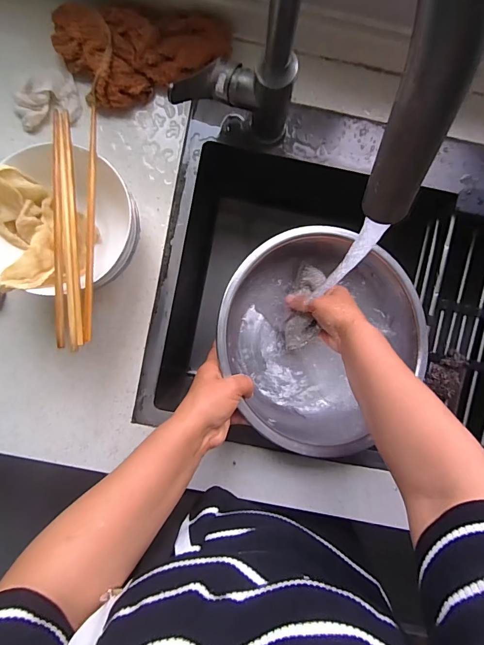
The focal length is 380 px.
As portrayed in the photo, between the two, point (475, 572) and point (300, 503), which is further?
point (300, 503)

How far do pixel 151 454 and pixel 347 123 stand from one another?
467 mm

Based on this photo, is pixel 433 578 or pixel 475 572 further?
pixel 433 578

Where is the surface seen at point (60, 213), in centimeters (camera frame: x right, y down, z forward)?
(-17.7, -10.7, 36.8)

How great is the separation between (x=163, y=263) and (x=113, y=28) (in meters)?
0.276

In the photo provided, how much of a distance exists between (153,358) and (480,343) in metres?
0.501

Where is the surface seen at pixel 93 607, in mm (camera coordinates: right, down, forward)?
(-122, 234, 309)

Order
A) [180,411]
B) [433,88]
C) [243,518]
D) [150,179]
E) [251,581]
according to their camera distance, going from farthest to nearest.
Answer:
[150,179]
[243,518]
[180,411]
[251,581]
[433,88]

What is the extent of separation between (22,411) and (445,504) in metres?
0.503

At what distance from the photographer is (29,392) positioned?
50.2 centimetres

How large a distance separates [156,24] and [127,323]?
359mm

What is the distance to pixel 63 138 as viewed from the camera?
371 mm

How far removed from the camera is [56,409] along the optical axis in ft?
1.645

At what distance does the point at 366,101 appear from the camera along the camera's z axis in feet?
1.596

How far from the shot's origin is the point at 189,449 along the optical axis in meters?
0.380

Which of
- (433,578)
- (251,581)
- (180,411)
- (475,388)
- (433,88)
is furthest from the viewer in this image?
(475,388)

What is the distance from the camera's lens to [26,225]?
39.9 centimetres

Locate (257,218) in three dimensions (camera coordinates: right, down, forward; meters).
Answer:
(0.044, -0.298, 1.081)

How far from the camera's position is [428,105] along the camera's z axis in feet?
0.423

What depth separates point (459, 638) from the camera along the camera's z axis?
0.224m

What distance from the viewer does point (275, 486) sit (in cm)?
51.1

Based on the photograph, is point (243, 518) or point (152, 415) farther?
point (152, 415)

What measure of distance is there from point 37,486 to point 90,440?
5.021 ft
